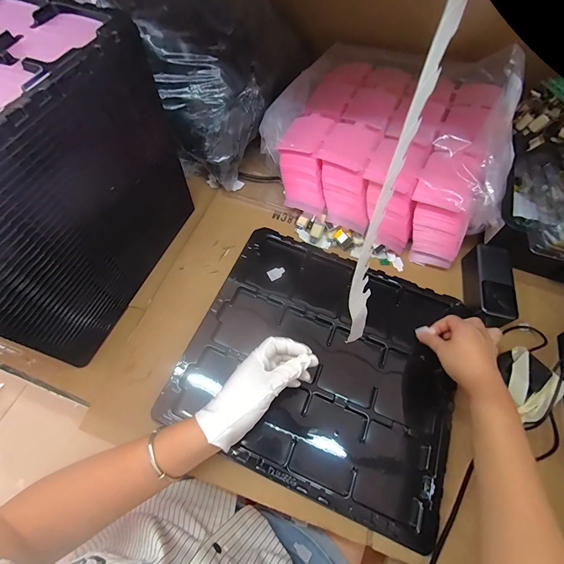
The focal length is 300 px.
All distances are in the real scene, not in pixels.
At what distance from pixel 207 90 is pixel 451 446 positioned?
2.085ft

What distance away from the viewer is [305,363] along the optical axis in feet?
1.177

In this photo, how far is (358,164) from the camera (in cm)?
48.2

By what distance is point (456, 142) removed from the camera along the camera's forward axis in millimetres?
458

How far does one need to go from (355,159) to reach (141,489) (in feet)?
1.703

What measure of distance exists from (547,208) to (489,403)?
0.352m

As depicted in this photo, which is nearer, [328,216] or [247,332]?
[247,332]

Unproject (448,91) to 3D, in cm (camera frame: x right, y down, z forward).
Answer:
(30.3, -34.6, 54.9)

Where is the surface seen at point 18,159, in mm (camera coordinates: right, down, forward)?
(-229, -106, 262)

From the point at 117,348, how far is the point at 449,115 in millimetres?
660

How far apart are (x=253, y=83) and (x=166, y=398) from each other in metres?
0.520

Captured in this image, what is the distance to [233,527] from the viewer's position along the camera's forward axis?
400 mm

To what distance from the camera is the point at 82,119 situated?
0.984ft

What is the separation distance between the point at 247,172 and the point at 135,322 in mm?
347

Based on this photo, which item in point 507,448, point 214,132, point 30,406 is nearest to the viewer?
point 507,448

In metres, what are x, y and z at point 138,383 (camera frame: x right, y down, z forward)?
(-0.203, 0.143, 0.428)

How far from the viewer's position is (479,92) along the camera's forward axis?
0.526 m

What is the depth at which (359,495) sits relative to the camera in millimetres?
417

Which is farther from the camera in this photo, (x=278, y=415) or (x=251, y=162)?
(x=251, y=162)

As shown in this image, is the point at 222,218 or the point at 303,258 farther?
the point at 222,218

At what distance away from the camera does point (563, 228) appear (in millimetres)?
432

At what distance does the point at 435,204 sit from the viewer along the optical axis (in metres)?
0.455

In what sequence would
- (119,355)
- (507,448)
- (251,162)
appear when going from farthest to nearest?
(251,162), (119,355), (507,448)
